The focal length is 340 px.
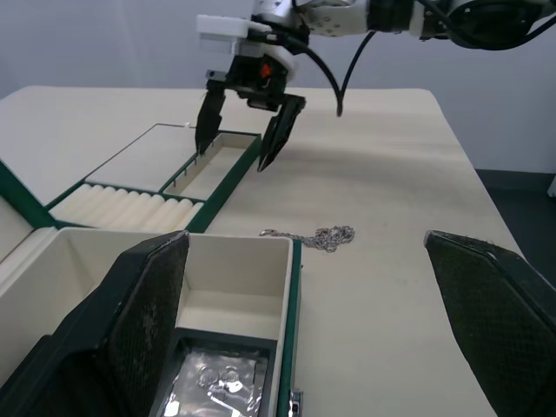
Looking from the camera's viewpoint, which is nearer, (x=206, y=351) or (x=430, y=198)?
(x=206, y=351)

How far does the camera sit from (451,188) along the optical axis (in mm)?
340

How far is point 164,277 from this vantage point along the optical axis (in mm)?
80

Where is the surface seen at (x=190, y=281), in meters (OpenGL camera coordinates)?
(-0.059, -0.049, -0.237)

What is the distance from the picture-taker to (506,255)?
0.071 m

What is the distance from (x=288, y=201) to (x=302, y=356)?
16.3 centimetres

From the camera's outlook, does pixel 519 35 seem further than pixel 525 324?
Yes

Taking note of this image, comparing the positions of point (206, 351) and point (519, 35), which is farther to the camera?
point (519, 35)

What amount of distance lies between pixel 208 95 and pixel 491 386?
32.5 centimetres

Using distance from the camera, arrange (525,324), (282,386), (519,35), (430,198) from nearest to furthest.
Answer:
1. (525,324)
2. (282,386)
3. (519,35)
4. (430,198)

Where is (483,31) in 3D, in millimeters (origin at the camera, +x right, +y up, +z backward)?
(171, 147, -272)

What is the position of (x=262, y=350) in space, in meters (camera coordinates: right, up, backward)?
(-0.007, -0.081, -0.197)

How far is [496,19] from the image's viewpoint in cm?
26.3

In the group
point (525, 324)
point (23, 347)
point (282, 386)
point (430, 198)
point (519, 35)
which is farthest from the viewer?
point (430, 198)

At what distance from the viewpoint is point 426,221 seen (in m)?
0.300

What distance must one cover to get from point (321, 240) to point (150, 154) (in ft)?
0.751

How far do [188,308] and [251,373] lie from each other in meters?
0.066

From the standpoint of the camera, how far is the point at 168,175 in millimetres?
353

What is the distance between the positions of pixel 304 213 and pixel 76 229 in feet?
0.613

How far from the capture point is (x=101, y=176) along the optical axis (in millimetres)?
356

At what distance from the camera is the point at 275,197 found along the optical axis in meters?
0.346

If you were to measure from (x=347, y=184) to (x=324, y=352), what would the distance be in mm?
191

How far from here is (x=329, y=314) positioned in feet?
0.756
